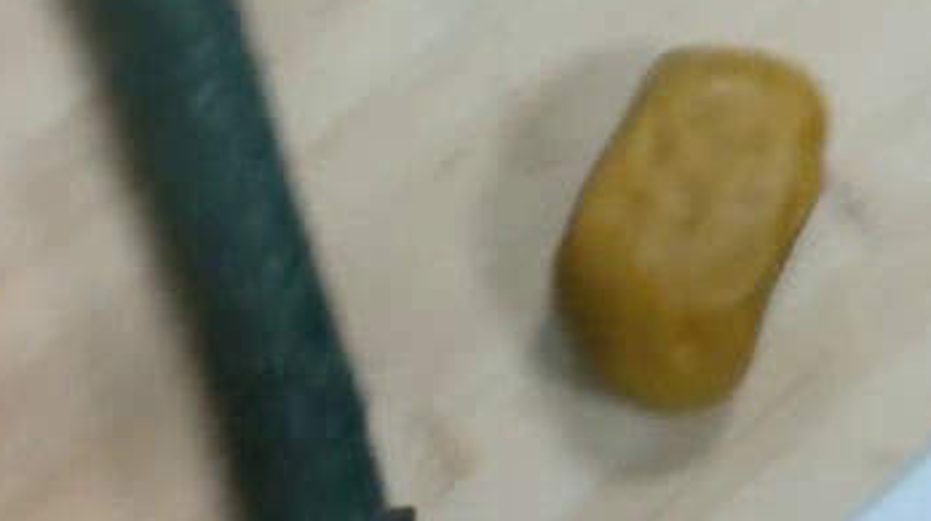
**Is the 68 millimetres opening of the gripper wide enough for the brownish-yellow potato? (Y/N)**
Y

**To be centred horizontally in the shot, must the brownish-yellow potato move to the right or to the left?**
left

